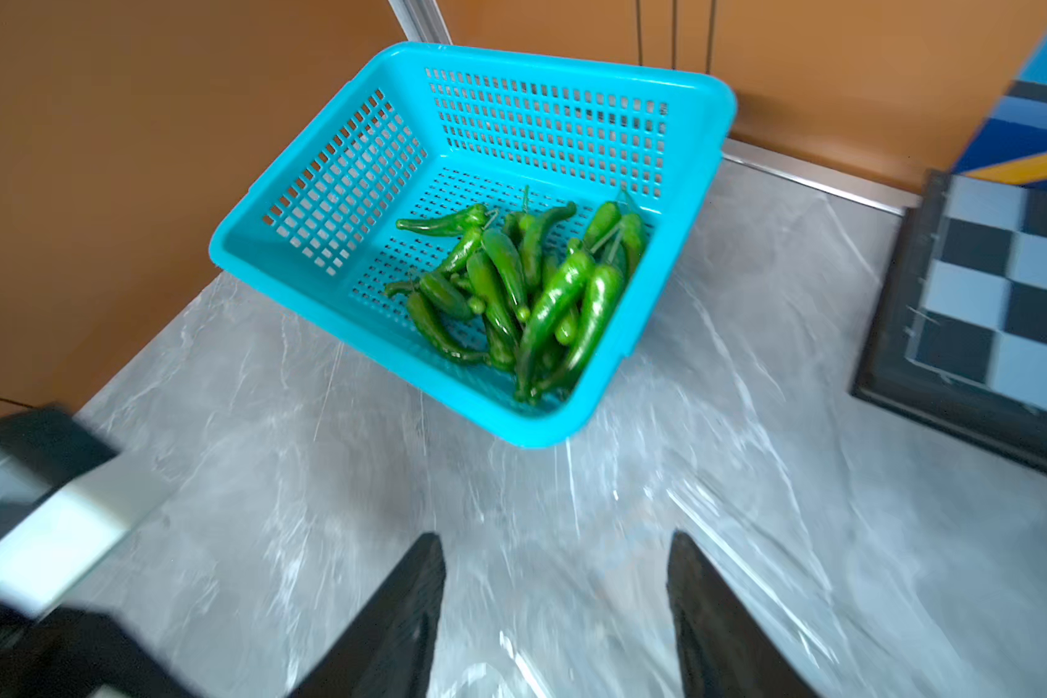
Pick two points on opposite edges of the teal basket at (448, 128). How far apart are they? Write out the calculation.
True span ~ 25.9 cm
Opposite edges: (380, 363), (565, 59)
Apparent span = sqrt((565 - 380)**2 + (363 - 59)**2) = 356 px
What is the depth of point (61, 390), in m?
0.449
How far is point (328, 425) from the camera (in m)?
0.359
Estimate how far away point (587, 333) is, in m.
0.270
